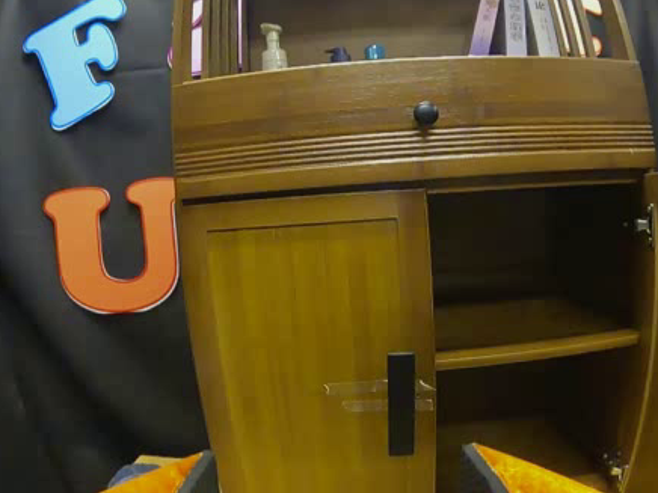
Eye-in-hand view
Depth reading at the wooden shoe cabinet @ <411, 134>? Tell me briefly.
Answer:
Estimated at 44.9 cm.
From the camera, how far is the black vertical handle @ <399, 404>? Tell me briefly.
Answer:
Roughly 47.8 cm.
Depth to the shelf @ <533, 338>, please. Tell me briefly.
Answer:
About 51.4 cm from the camera.
